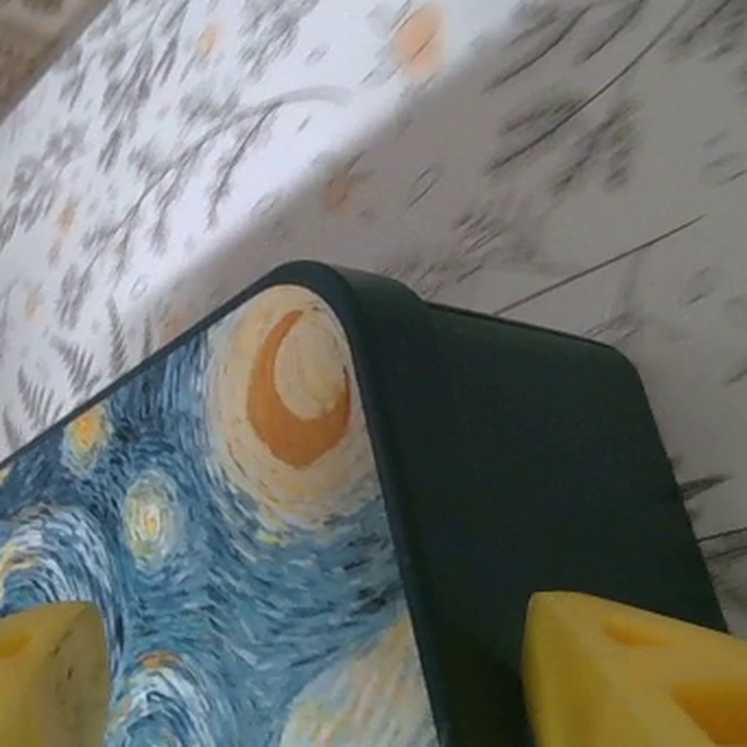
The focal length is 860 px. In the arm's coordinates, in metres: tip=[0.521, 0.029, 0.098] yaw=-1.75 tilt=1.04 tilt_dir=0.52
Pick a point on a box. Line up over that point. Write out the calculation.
Box: pixel (258, 553)
Going straight down, the gripper lands at: (352, 633)
Offset right in the image ≈ -0.017 m
Offset up in the image ≈ 0.009 m
Image right, in the arm's axes = (cos(yaw), sin(yaw)) = (cos(-1.75), sin(-1.75)) = (-0.178, -0.984)
Image up, in the arm's axes = (-sin(yaw), cos(yaw)) = (0.984, -0.178)
Move = offset right × image right + offset up × image up = -0.017 × (-0.178, -0.984) + 0.009 × (0.984, -0.178) = (0.012, 0.015) m
Target = tip + move = (0.521, 0.029) + (0.012, 0.015) = (0.533, 0.044) m
Distance to move = √(0.012² + 0.015²) = 0.019 m
Lined up already (within 0.02 m)? 0.019 < 0.02, so yes
